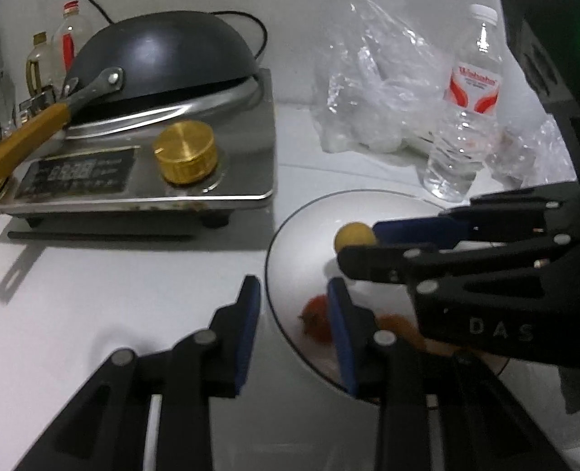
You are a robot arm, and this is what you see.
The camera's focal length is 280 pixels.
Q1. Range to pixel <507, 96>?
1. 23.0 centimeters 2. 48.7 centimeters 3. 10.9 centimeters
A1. 2. 48.7 centimeters

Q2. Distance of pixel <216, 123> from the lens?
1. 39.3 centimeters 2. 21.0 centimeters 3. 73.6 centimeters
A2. 2. 21.0 centimeters

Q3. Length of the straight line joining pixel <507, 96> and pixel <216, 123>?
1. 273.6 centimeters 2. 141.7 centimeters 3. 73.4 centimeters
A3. 3. 73.4 centimeters

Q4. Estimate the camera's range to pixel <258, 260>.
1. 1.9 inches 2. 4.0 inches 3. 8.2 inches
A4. 3. 8.2 inches

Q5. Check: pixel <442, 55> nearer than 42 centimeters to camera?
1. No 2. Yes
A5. 2. Yes

